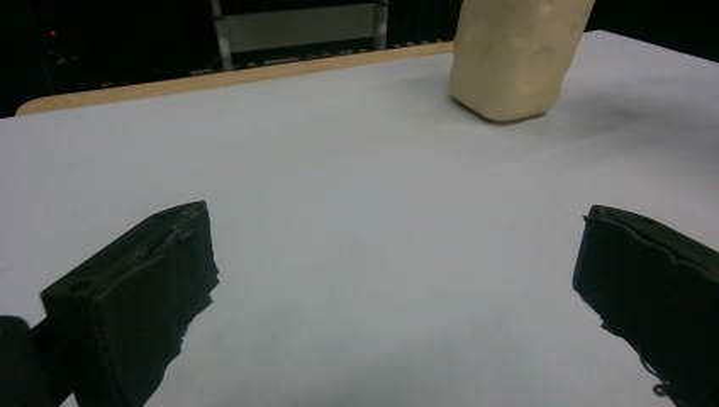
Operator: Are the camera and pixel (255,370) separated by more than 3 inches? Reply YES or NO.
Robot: YES
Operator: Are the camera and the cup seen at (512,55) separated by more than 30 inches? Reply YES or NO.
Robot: NO
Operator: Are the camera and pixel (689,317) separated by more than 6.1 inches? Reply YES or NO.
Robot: NO
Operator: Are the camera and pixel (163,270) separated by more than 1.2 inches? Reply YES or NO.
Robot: YES
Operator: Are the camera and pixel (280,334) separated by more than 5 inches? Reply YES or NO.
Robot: YES
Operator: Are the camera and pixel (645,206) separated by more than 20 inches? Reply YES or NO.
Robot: NO
